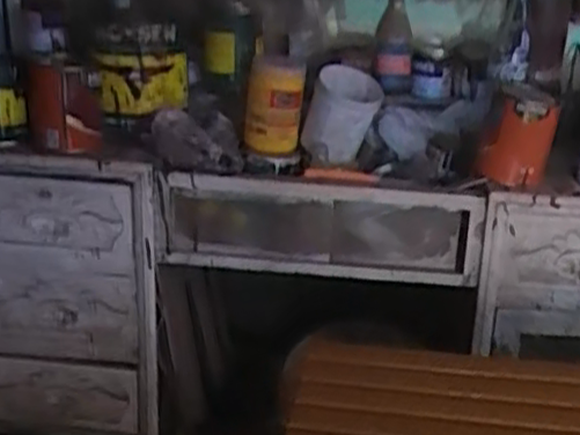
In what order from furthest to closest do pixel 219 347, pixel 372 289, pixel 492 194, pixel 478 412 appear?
pixel 219 347 → pixel 372 289 → pixel 492 194 → pixel 478 412

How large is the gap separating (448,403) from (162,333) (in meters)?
0.69

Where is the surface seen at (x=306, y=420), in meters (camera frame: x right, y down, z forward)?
(0.015, 0.191, 0.752)

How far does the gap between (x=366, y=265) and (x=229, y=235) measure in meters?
0.22

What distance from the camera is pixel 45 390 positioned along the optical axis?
1.35 m

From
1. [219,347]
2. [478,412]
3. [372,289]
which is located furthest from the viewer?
[219,347]

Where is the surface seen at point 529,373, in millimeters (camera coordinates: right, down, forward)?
(236, 153, 778)

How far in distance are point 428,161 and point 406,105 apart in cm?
10.6

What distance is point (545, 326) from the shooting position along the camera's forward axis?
48.52 inches

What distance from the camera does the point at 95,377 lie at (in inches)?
52.52

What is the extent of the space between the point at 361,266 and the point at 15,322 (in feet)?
1.87

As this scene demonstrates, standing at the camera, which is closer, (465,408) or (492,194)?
(465,408)

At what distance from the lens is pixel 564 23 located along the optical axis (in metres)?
1.27

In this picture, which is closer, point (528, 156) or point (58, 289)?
point (528, 156)

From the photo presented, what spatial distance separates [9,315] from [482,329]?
757 millimetres

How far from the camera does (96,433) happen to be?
4.386ft

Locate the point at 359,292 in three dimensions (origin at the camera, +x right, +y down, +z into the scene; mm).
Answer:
(111, 119, 1275)

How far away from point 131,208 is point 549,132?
636mm

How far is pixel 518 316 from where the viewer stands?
123.0 centimetres

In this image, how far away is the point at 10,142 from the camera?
1201 millimetres

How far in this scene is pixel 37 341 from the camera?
1.33m

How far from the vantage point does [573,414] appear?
0.73 metres

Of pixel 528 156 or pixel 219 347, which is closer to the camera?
pixel 528 156
